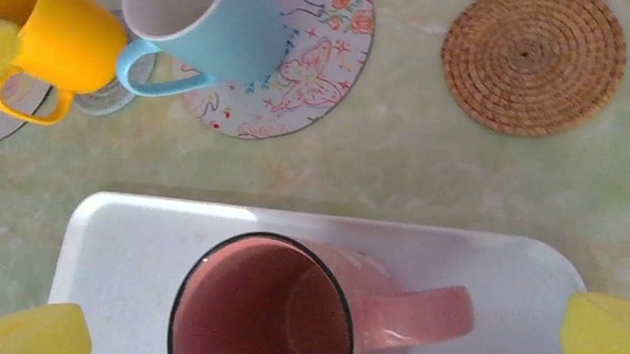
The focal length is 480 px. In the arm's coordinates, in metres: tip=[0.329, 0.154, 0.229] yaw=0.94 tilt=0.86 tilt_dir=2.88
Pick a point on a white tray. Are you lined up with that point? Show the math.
White tray: at (496, 317)
Spot straight below the gripper: (428, 313)
Gap right in the picture ≈ 0.017 m
Gap up in the picture ≈ -0.005 m
Picture right, in the arm's axes = (cos(yaw), sin(yaw)) = (cos(0.94), sin(0.94)) = (0.590, 0.808)
Picture up, in the arm's axes = (-sin(yaw), cos(yaw)) = (-0.808, 0.590)
Move = gap right · picture right + gap up · picture up = 0.017 · (0.590, 0.808) + (-0.005) · (-0.808, 0.590) = (0.014, 0.011) m
New position = tip + move = (0.329, 0.154) + (0.014, 0.011) = (0.343, 0.165) m
Length of the move = √(0.014² + 0.011²) = 0.018 m
Lined up (within 0.02 m)? 0.018 < 0.02, so yes
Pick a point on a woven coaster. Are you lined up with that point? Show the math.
Woven coaster: at (533, 57)
Spot straight below the gripper: (428, 313)
Gap right in the picture ≈ 0.061 m
Gap up in the picture ≈ 0.149 m
Picture right, in the arm's axes = (cos(yaw), sin(yaw)) = (cos(0.94), sin(0.94)) = (0.590, 0.808)
Picture up, in the arm's axes = (-sin(yaw), cos(yaw)) = (-0.808, 0.590)
Move = gap right · picture right + gap up · picture up = 0.061 · (0.590, 0.808) + 0.149 · (-0.808, 0.590) = (-0.084, 0.137) m
New position = tip + move = (0.329, 0.154) + (-0.084, 0.137) = (0.245, 0.291) m
Length of the move = √((-0.084)² + 0.137²) = 0.161 m
Lined up (within 0.02 m)? 0.161 ≥ 0.02, so no
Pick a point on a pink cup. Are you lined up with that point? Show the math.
Pink cup: at (275, 342)
Spot straight below the gripper: (428, 313)
Gap right in the picture ≈ -0.111 m
Gap up in the picture ≈ -0.016 m
Picture right, in the arm's axes = (cos(yaw), sin(yaw)) = (cos(0.94), sin(0.94)) = (0.590, 0.808)
Picture up, in the arm's axes = (-sin(yaw), cos(yaw)) = (-0.808, 0.590)
Move = gap right · picture right + gap up · picture up = -0.111 · (0.590, 0.808) + (-0.016) · (-0.808, 0.590) = (-0.053, -0.099) m
New position = tip + move = (0.329, 0.154) + (-0.053, -0.099) = (0.276, 0.055) m
Length of the move = √((-0.053)² + (-0.099)²) = 0.112 m
Lined up (within 0.02 m)? 0.112 ≥ 0.02, so no
